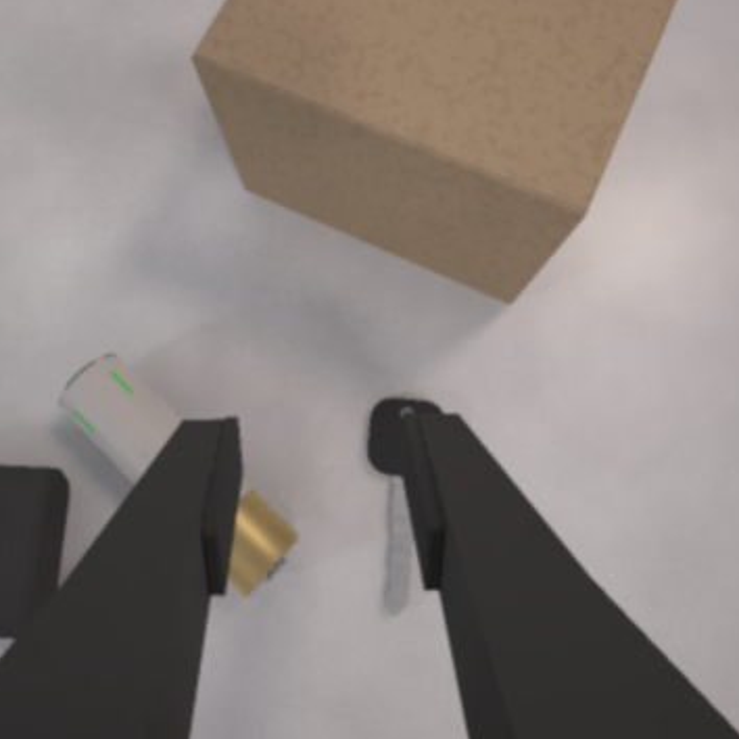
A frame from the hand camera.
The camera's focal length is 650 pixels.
Query: Is the gap between the camera and the key at (389,466) smaller than 300 mm?
Result: yes
Query: Is the gap between the camera and the box at (439,53) smaller than 170 mm?
Result: yes
Query: Is the gap between the camera and the battery at (136,441) smaller than 200 mm?
Result: yes
Query: Is the gap between the camera and the point at (456,205) smaller than 65 mm?
Result: no
Query: Is the gap between the camera and the point at (55,535) smaller than 74 mm?
Result: no
Query: Is the gap between the camera and the point at (360,328) smaller than 350 mm?
Result: yes
